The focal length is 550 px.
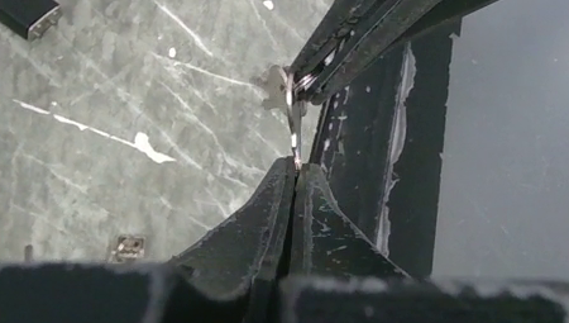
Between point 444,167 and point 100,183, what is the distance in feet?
0.981

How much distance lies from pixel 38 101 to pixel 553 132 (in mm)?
506

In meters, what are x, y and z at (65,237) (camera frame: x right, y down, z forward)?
(-0.141, 0.048, 0.369)

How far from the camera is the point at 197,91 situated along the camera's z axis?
437 mm

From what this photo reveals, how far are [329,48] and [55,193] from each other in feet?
0.967

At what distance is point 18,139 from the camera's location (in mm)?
375

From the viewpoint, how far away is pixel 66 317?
35 mm

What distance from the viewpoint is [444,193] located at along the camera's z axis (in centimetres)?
49.4

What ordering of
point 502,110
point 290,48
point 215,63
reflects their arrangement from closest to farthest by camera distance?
point 215,63 < point 290,48 < point 502,110

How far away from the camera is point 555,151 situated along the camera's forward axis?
0.574 m

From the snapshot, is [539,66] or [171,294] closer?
[171,294]

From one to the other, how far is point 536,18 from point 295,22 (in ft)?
1.106

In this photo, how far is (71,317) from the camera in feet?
0.115

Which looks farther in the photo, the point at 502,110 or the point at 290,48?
the point at 502,110

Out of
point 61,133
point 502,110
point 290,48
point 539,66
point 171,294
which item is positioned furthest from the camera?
point 539,66

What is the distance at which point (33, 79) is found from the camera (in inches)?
15.38

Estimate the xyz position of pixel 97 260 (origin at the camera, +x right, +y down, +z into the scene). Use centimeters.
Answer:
(-12.1, 6.3, 37.2)

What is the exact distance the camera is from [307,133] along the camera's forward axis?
1.511 feet

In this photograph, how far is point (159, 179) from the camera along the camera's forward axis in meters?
0.404

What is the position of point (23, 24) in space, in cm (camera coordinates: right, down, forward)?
(-17.9, -9.5, 38.0)

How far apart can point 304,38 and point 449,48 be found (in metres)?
0.168

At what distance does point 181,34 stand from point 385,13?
0.346 metres
